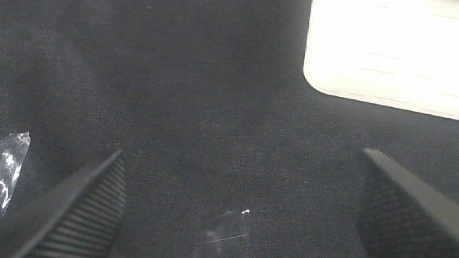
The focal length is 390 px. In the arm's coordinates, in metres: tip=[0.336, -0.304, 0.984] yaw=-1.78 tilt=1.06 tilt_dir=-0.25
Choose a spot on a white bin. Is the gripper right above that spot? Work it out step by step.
White bin: at (396, 19)
Where the gripper would land: below the image
Offset right in the image ~ 0.146 m
Offset up in the image ~ 0.197 m
Image right, in the arm's axes = (cos(yaw), sin(yaw)) = (cos(-1.78), sin(-1.78)) = (-0.208, -0.978)
Image up, in the arm's axes = (-sin(yaw), cos(yaw)) = (0.978, -0.208)
Move = offset right * image right + offset up * image up = 0.146 * (-0.208, -0.978) + 0.197 * (0.978, -0.208) = (0.162, -0.184) m
New position = tip + move = (0.336, -0.304) + (0.162, -0.184) = (0.498, -0.488) m
Length of the move = sqrt(0.162**2 + (-0.184)**2) = 0.245 m
Lined up (within 0.02 m)? 0.245 >= 0.02, so no
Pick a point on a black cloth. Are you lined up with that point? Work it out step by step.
Black cloth: at (162, 59)
Where the gripper would land: below the image
Offset right in the image ~ -0.067 m
Offset up in the image ~ 0.263 m
Image right, in the arm's axes = (cos(yaw), sin(yaw)) = (cos(-1.78), sin(-1.78)) = (-0.208, -0.978)
Image up, in the arm's axes = (-sin(yaw), cos(yaw)) = (0.978, -0.208)
Move = offset right * image right + offset up * image up = -0.067 * (-0.208, -0.978) + 0.263 * (0.978, -0.208) = (0.271, 0.011) m
New position = tip + move = (0.336, -0.304) + (0.271, 0.011) = (0.607, -0.293) m
Length of the move = sqrt(0.271**2 + 0.011**2) = 0.271 m
Lined up (within 0.02 m)? 0.271 >= 0.02, so no
